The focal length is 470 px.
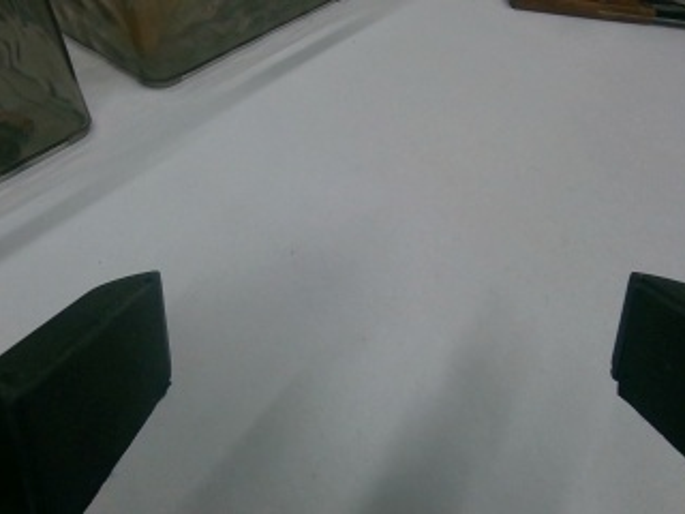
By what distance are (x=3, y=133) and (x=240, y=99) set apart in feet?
0.300

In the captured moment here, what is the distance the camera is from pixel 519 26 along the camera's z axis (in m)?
0.288

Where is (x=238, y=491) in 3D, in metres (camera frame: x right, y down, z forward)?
(-0.026, 0.058, 0.115)

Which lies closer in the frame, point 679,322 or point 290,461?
point 679,322

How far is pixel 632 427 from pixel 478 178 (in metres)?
0.107

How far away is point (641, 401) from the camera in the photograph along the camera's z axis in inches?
3.19

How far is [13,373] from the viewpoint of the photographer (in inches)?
2.15

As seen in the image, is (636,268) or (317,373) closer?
(317,373)

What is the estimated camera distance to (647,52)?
11.23 inches

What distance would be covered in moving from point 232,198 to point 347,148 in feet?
0.181

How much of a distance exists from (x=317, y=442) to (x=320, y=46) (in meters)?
0.202

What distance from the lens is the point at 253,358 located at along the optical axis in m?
0.137

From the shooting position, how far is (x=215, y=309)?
145 mm

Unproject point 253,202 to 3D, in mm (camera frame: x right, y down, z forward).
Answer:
(-33, -20, 174)

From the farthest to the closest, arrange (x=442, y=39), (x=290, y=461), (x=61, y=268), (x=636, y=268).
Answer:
(x=442, y=39) → (x=636, y=268) → (x=61, y=268) → (x=290, y=461)

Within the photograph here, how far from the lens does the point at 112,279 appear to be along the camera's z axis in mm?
146

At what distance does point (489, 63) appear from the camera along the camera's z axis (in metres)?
0.256

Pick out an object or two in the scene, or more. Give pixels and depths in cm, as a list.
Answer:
- table [429, 215]: 18.0 cm
